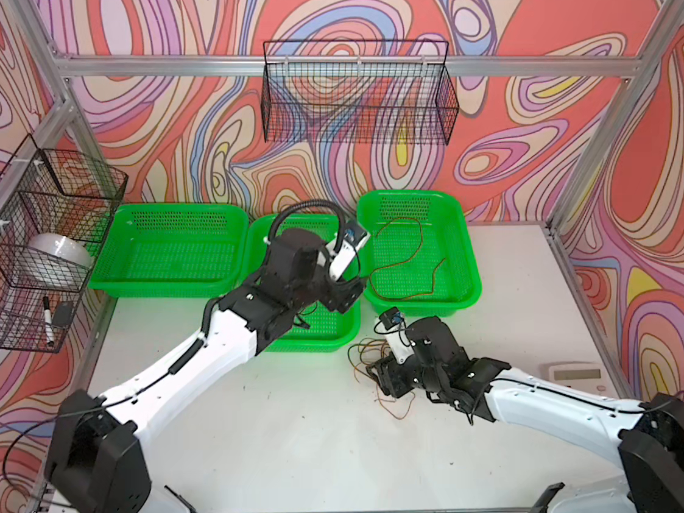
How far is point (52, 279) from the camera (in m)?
0.749
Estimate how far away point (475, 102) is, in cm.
102.1
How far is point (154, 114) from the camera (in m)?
1.019
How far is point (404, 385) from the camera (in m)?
0.782
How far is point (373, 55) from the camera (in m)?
0.943
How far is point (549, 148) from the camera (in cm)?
111.9
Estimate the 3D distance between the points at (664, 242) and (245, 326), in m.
0.851
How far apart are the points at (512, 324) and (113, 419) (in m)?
0.886
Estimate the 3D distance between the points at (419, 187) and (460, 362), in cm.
63.3
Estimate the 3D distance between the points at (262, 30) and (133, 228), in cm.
59.8
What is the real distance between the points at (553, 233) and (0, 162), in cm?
133.1
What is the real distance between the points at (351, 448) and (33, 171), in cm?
77.7
